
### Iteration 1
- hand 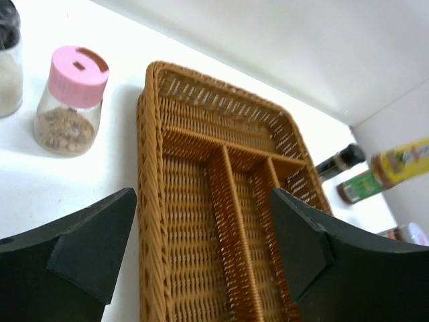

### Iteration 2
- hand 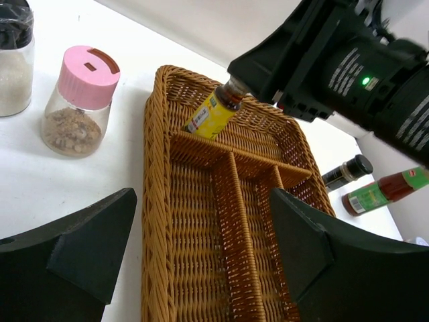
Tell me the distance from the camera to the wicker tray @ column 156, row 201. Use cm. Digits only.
24.3

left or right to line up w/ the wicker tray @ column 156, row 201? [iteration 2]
left

